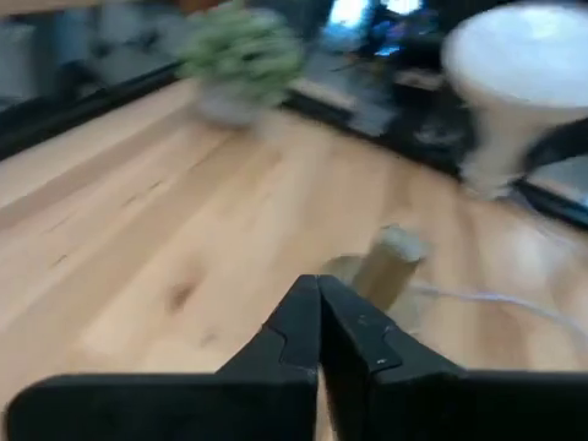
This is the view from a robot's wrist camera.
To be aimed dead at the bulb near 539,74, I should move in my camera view up.
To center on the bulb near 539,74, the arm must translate right.
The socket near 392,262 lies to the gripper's right.
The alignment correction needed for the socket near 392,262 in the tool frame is 2.9 inches right and 3.1 inches down.
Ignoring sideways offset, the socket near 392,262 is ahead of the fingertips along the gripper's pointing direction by 7.2 inches.
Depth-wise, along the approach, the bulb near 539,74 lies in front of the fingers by 5.5 inches.
